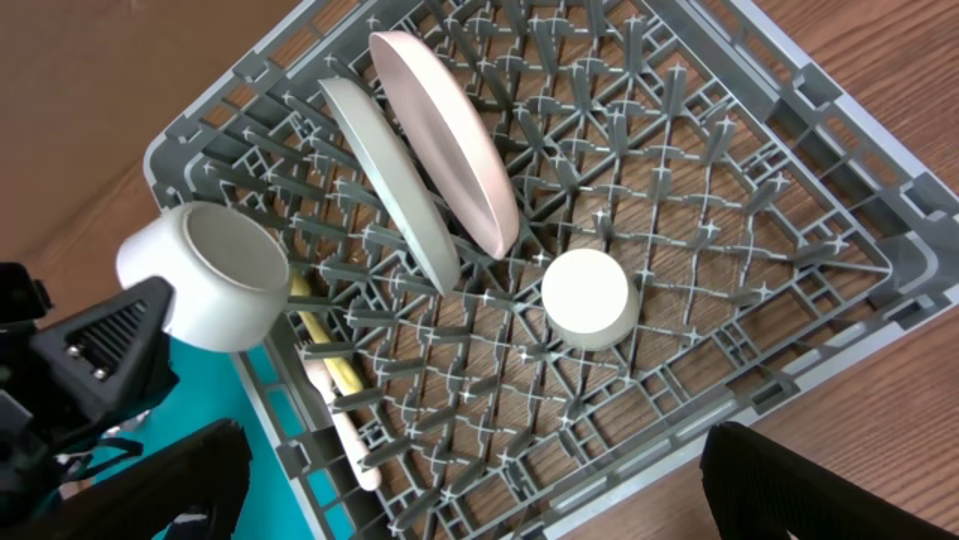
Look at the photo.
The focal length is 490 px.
| fingertip-nearest of the yellow utensil, the whitish-pink plate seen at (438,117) | the whitish-pink plate |
